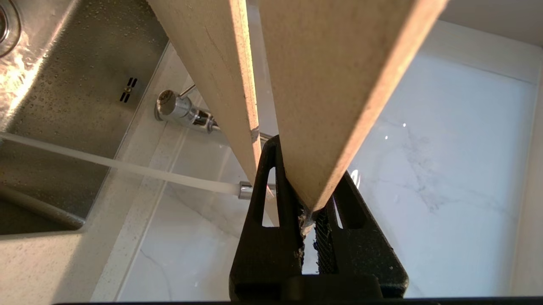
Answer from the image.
Not the pixel distance, the real one: how far is point <185, 201> from point <138, 270>? Use meters. Answer: about 0.157 m
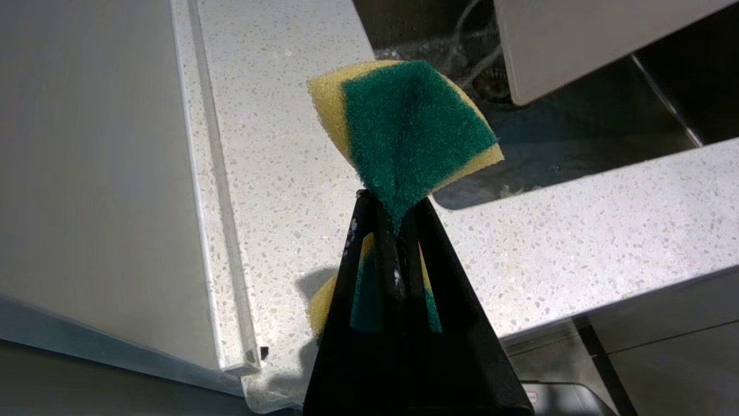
Not the pixel distance, the real one: how far is point <225, 377> from point <325, 149>? Use meters. Answer: about 0.188 m
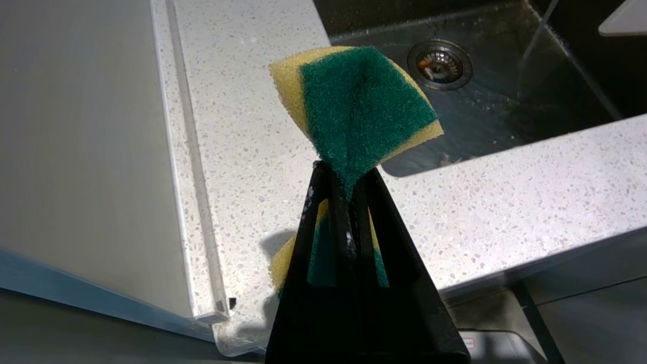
Not the pixel distance, the real one: how far is point <449, 122> from point <259, 326>? Use meters. Answer: about 0.472 m
